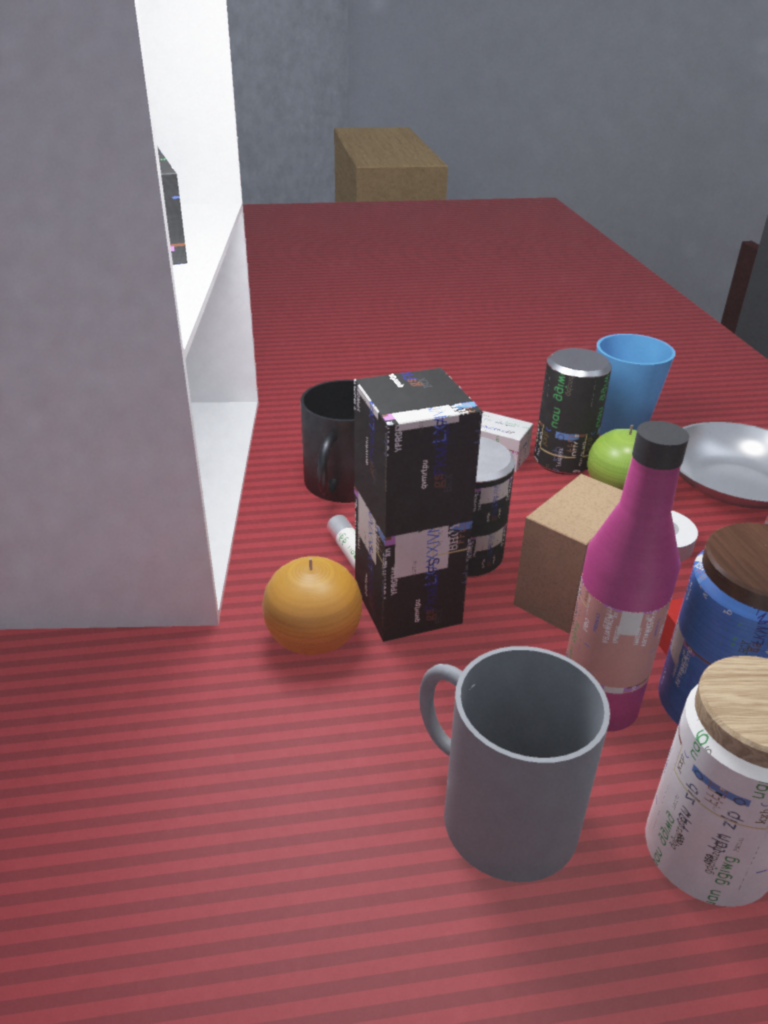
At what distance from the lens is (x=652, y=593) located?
0.517 metres

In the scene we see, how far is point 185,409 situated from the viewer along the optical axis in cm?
56.2

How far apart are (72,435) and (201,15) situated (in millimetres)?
460

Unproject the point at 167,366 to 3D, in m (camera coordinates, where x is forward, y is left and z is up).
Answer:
(0.543, 0.145, 0.097)

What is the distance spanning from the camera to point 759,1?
9.738 feet

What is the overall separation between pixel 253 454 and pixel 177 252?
0.271 m

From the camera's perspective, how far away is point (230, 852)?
0.506 m

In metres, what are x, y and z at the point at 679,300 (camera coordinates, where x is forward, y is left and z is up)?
(1.336, -0.487, 0.348)

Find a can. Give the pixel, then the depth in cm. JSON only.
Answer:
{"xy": [571, 409], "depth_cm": 83.3}

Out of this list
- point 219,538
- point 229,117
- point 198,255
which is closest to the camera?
point 198,255

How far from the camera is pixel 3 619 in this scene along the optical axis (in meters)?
0.662

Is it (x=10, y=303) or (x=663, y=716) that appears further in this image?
(x=663, y=716)

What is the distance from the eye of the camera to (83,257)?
500mm

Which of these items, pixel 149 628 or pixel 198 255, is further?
pixel 198 255

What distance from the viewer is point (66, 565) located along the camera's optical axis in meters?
0.634

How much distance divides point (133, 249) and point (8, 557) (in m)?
0.272

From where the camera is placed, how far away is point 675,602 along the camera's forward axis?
65.7 cm

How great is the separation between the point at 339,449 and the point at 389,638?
0.710 feet
